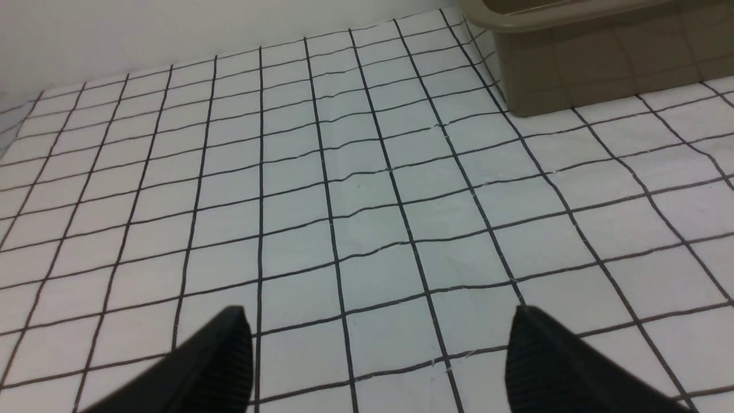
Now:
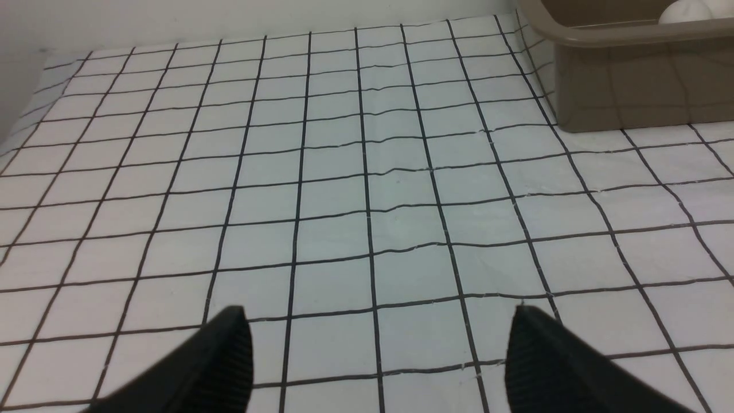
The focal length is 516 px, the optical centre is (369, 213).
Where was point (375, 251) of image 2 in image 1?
[340, 258]
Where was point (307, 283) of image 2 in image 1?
[274, 297]
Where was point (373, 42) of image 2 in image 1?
[323, 49]
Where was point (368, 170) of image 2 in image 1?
[328, 178]
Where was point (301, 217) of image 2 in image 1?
[265, 232]
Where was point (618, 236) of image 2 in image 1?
[576, 214]
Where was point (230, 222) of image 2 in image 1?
[193, 246]
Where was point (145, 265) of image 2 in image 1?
[111, 299]
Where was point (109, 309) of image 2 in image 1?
[76, 347]
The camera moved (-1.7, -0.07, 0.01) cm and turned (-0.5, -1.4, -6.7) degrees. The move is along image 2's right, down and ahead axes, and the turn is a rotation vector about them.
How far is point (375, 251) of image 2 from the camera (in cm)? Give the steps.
Match in image 1: (340, 258)
Lens distortion: small
With the camera's turn undone = (340, 258) rotated by (0.5, 1.4, 6.7) degrees = (348, 250)
Disparity in x = 348 − 375 = -27 px
Pixels from centre = 348 − 369 = -21 px
Depth = (focal length × move right − pixels from centre × move ahead) ÷ disparity = (516 × (-1.7) − (-21) × 0.01) ÷ (-27) = (-877.2 − (-0.21)) ÷ (-27) = -876.99 ÷ (-27) = 32.5 cm
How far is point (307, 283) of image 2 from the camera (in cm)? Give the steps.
Match in image 1: (274, 297)
Lens distortion: small
With the camera's turn undone = (274, 297) rotated by (0.5, 1.4, 6.7) degrees = (278, 281)
Disparity in x = 278 − 307 = -29 px
Pixels from centre = 278 − 369 = -91 px
Depth = (focal length × move right − pixels from centre × move ahead) ÷ disparity = (516 × (-1.7) − (-91) × 0.01) ÷ (-29) = (-877.2 − (-0.91)) ÷ (-29) = -876.29 ÷ (-29) = 30.2 cm
